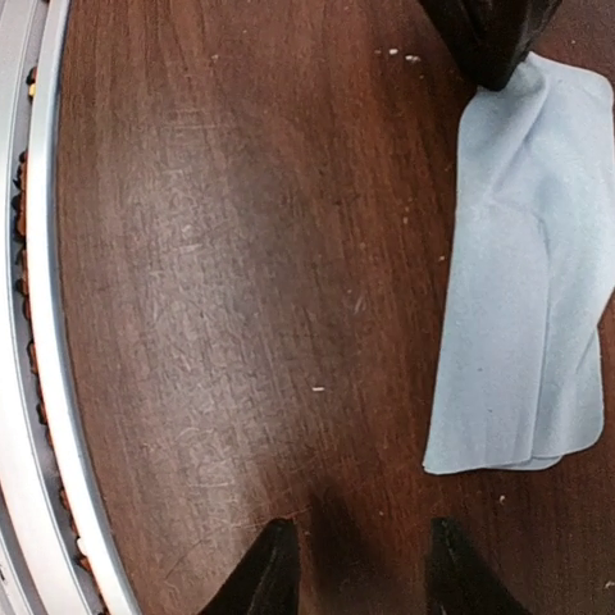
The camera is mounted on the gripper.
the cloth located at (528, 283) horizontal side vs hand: right
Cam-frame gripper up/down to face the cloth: up
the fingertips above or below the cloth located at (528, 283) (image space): below
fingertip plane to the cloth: 5.1 cm
